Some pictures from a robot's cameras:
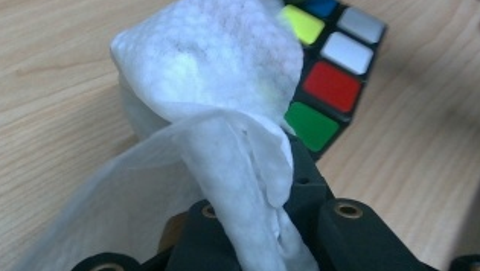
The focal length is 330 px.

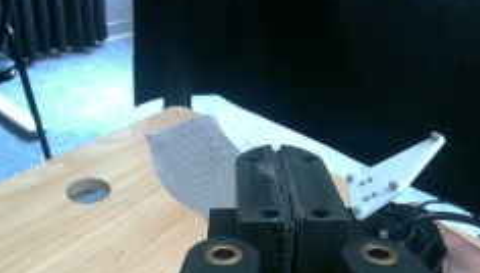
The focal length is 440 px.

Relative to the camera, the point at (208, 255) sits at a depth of 2.8 inches.
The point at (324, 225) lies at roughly 3.1 inches from the camera.
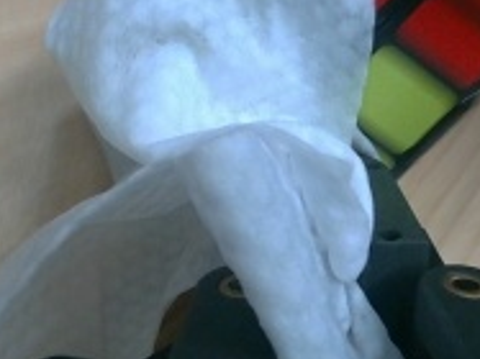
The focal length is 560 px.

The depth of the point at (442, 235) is 5.5 inches.
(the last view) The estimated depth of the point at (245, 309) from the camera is 2.9 inches.
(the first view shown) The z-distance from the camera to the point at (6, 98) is 5.1 inches.
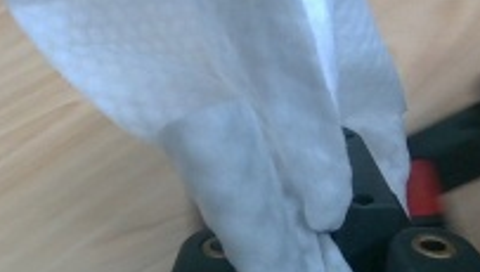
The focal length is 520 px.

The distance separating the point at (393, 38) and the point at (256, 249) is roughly 7.1 inches.
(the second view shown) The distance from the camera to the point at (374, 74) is 52.7 inches.
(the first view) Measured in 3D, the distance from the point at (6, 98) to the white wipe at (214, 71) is 4.0 inches.
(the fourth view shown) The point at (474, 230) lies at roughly 6.7 inches from the camera.
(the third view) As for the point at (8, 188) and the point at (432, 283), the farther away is the point at (8, 188).
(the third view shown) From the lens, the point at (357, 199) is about 3.1 inches away.
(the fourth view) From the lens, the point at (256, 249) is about 2.6 inches away.
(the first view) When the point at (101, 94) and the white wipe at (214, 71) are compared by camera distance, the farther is the point at (101, 94).
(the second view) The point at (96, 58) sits 95.9 inches from the camera.
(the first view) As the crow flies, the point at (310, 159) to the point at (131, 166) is 2.0 inches.
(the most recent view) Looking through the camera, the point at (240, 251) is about 2.6 inches away.
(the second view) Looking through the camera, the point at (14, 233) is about 17.1 inches away.
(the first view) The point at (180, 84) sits 2.8 inches from the camera.
